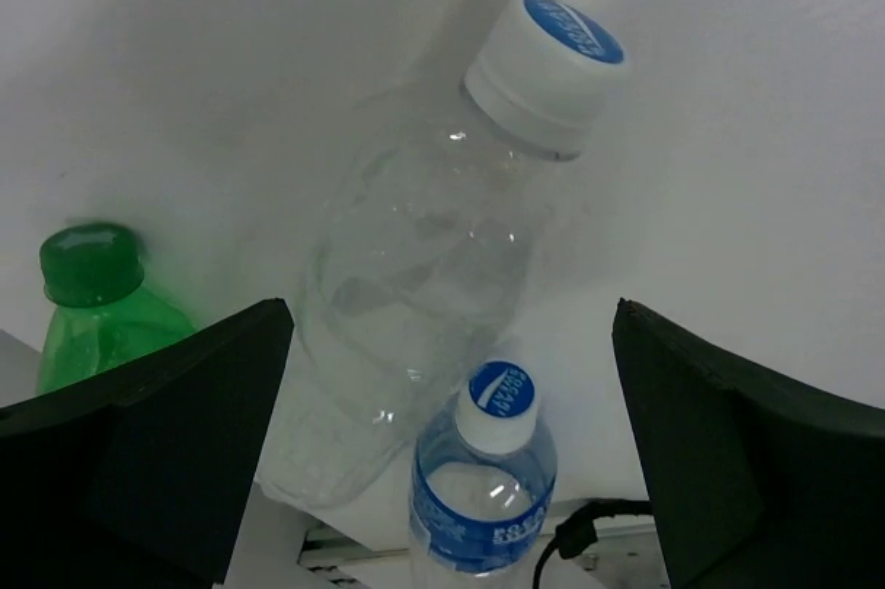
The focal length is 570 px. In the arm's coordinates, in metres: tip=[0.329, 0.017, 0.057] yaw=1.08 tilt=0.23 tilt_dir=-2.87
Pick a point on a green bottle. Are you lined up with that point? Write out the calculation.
Green bottle: pixel (108, 320)
Where the gripper would land: (474, 195)
Error right in the image ≈ -0.138 m
Error up in the image ≈ -0.053 m
Image right, in the arm's axes = (cos(yaw), sin(yaw)) = (cos(1.08), sin(1.08)) = (0.471, 0.882)
Image up, in the arm's axes = (-sin(yaw), cos(yaw)) = (-0.882, 0.471)
Move = error right * image right + error up * image up = -0.138 * (0.471, 0.882) + (-0.053) * (-0.882, 0.471) = (-0.018, -0.147) m
Goal = tip + move = (0.329, 0.017) + (-0.018, -0.147) = (0.311, -0.130) m
Length of the move = sqrt((-0.018)^2 + (-0.147)^2) = 0.148 m
Lined up (within 0.02 m)? 0.148 >= 0.02, so no
